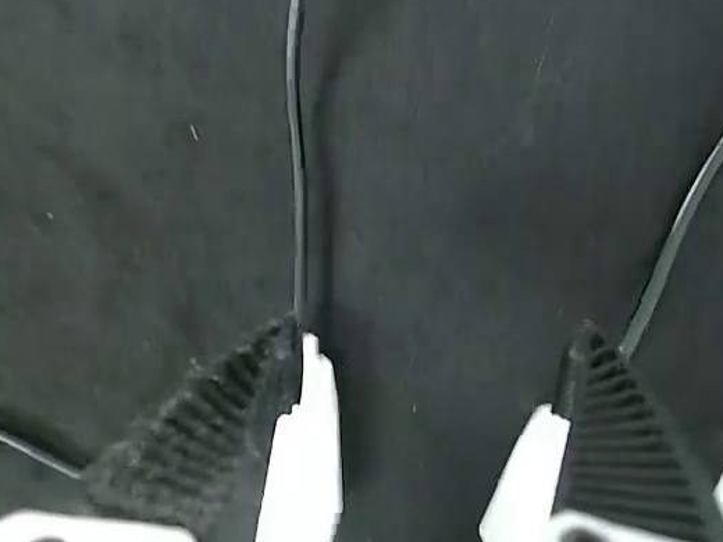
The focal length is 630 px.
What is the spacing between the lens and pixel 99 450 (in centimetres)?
19.2

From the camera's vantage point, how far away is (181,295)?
190mm

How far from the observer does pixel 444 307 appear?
199 mm

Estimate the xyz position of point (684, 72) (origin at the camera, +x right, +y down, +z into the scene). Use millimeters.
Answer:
(98, -60, 191)

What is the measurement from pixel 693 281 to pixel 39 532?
19.5 centimetres

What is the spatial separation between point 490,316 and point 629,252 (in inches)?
1.91

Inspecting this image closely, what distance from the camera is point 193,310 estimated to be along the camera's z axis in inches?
7.51

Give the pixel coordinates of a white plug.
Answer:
[302, 459]

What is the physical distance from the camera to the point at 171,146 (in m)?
0.18

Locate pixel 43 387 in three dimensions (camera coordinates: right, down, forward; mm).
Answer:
(-94, 34, 189)

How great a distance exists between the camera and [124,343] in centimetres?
19.0

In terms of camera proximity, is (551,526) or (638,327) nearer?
(551,526)

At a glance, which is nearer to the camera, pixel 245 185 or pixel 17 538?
pixel 17 538

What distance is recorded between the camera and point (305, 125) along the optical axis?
18.7 cm

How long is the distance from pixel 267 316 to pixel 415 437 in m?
0.06

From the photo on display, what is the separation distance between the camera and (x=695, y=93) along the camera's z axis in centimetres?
19.3

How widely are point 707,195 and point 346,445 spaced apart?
139mm

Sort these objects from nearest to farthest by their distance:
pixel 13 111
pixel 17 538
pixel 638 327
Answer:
pixel 17 538, pixel 13 111, pixel 638 327
